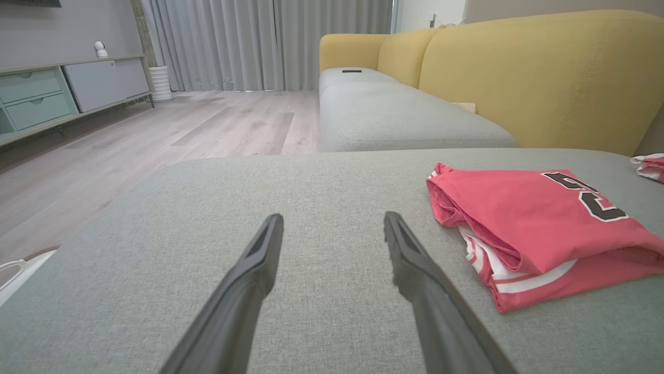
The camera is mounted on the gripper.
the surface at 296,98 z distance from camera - 3.08 m
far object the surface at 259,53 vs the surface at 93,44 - the surface at 259,53
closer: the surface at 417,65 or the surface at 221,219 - the surface at 221,219
